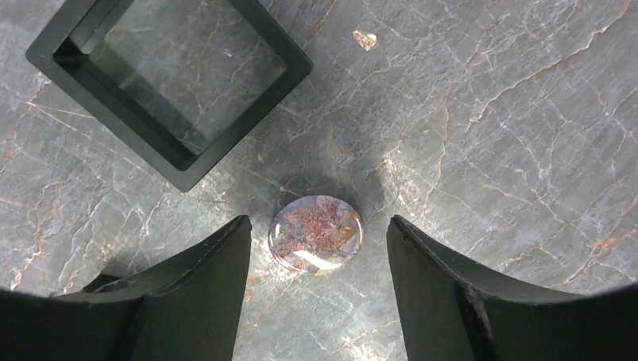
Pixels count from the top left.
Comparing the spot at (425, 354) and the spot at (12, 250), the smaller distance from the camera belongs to the spot at (425, 354).
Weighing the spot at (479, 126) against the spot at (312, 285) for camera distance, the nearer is the spot at (479, 126).
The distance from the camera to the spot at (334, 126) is 15 cm.
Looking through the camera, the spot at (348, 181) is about 15 cm away.
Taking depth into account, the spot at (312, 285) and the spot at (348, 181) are 6 cm apart.
